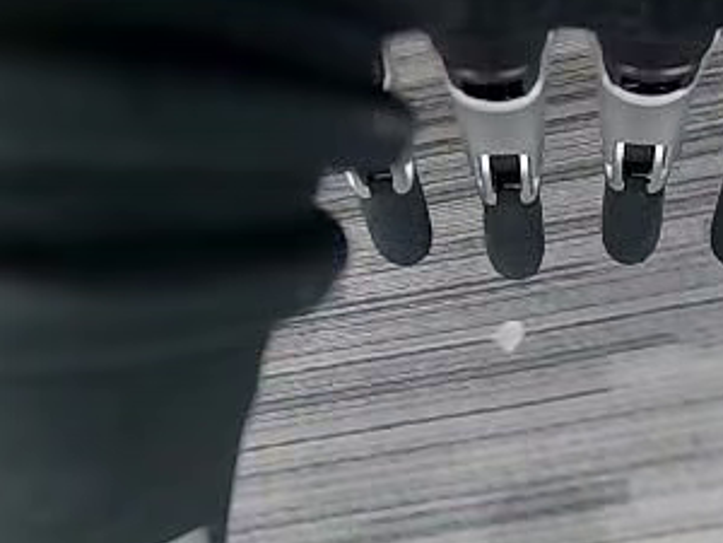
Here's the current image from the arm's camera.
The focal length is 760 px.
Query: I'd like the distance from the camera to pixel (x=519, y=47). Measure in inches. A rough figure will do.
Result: about 5 inches
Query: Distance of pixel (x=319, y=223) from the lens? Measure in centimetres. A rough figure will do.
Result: about 7 centimetres
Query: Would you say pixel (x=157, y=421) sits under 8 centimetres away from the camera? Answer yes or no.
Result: yes
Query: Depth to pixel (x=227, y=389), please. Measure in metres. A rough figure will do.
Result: about 0.07 metres
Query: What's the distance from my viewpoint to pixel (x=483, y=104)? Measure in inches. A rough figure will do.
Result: about 6 inches
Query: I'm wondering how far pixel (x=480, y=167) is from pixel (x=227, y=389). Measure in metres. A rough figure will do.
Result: about 0.12 metres
